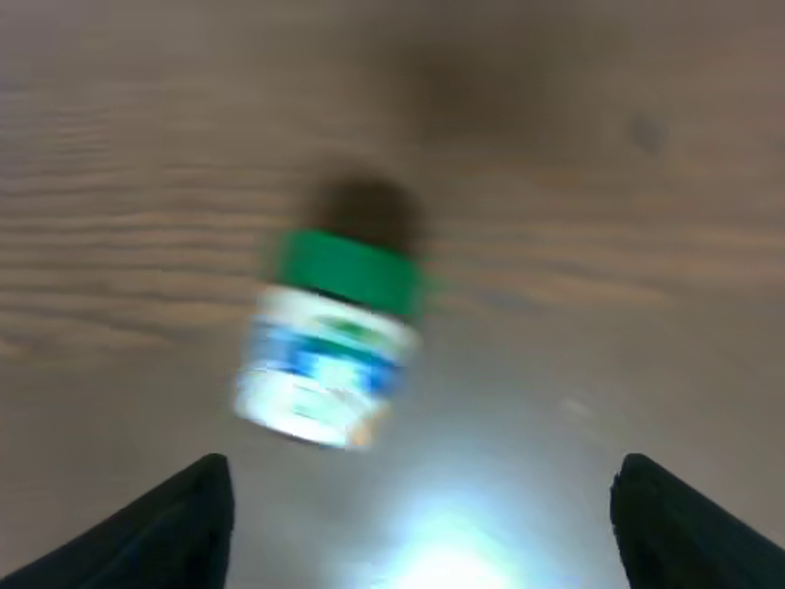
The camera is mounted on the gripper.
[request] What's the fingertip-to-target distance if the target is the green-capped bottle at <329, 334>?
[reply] Looks like 12.7cm.
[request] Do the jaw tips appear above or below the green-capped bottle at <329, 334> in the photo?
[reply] The jaw tips appear below the green-capped bottle at <329, 334> in the photo.
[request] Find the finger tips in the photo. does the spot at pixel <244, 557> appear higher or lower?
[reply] In the photo, the spot at pixel <244, 557> appears lower than the finger tips.
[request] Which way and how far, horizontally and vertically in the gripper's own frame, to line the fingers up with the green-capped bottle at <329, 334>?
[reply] It's 3.9cm to the left and 3.6cm down in the gripper's frame.
